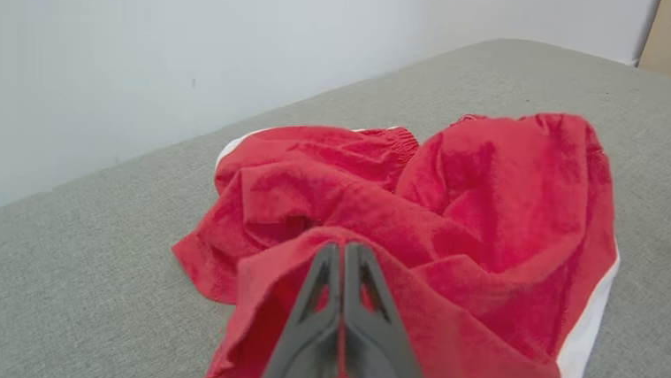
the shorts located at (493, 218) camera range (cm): 20
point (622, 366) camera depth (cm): 19
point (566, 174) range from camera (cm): 21
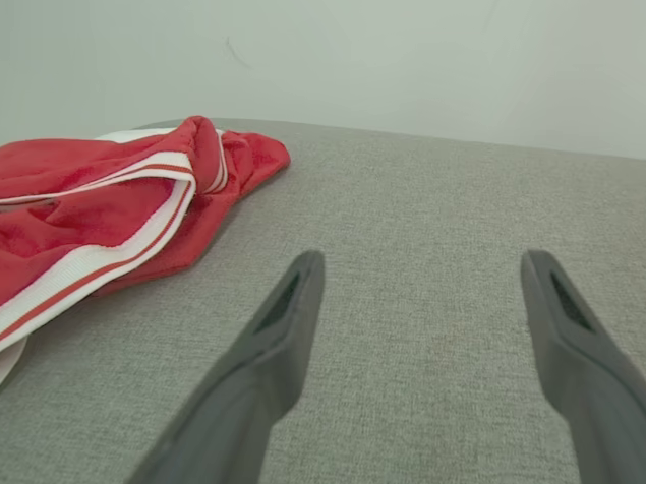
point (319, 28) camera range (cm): 55
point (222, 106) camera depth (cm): 63
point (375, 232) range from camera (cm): 28
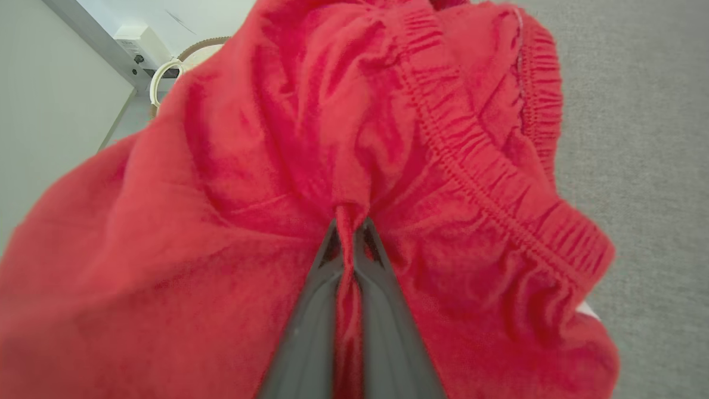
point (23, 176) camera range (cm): 46
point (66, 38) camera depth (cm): 48
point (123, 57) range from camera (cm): 55
